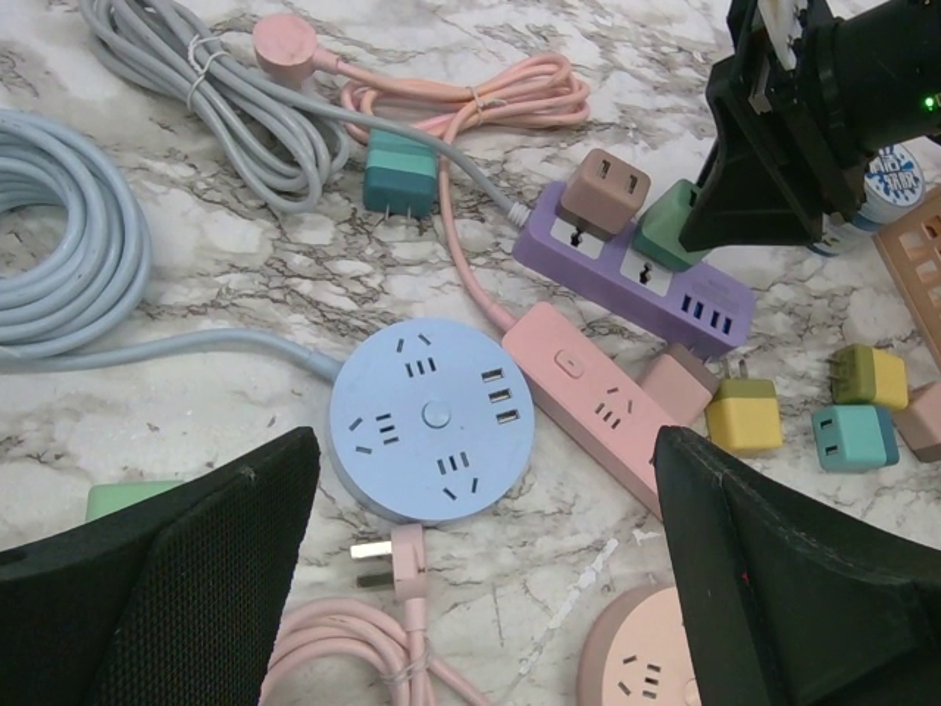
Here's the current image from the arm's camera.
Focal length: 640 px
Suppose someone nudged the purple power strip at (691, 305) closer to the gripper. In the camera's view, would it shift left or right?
left

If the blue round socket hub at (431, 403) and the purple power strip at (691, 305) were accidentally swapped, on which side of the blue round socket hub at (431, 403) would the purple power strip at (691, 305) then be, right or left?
left

